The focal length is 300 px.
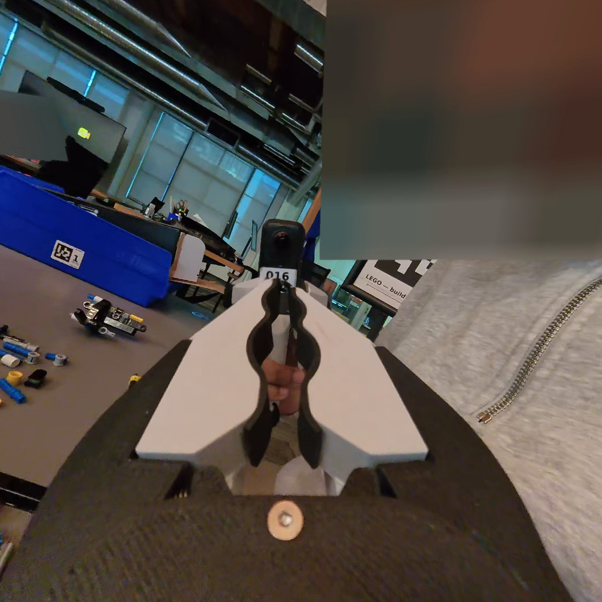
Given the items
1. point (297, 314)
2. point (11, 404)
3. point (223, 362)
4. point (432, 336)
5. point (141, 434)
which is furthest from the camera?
point (432, 336)

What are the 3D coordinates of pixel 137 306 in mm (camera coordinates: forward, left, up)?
(480, 266, -12)

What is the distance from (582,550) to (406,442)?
0.110 m

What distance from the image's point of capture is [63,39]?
4.895 meters

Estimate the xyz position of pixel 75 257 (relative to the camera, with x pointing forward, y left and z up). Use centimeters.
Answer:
(45.6, 34.8, 6.3)

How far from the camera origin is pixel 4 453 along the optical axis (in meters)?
0.153

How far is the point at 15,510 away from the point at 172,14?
5.475 m

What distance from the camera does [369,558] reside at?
0.146ft

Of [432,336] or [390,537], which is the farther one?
[432,336]

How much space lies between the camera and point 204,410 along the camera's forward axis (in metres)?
0.071

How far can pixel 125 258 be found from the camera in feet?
1.529

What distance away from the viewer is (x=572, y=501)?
0.398ft

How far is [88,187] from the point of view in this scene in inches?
88.72

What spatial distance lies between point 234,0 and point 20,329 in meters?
4.382

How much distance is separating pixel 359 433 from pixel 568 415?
0.141 meters

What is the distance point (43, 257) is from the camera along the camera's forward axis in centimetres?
44.9

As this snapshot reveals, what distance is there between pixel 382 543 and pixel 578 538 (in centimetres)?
12.4

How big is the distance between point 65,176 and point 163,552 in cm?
269.8

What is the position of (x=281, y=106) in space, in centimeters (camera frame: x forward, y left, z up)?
(435.4, 28.3, 268.7)

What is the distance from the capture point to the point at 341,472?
70mm

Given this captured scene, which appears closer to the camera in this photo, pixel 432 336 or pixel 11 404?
pixel 11 404

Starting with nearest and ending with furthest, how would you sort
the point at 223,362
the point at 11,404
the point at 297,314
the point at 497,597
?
the point at 497,597
the point at 223,362
the point at 297,314
the point at 11,404

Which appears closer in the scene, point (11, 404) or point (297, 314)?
point (297, 314)
